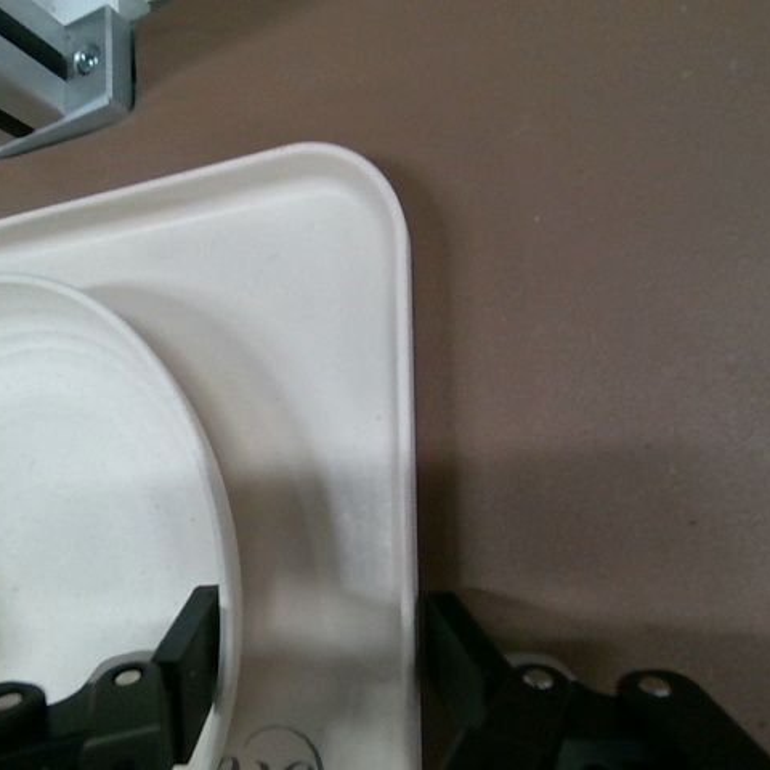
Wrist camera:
- Assuming grippers parked at each side edge of the image and the closer one picks things up, will the right gripper pick up the tray seen at (257, 268)?
= no
- Suppose the photo fades out column by column, beginning on the right. Is the plate seen at (21, 424) gone before the middle of the picture?
= no
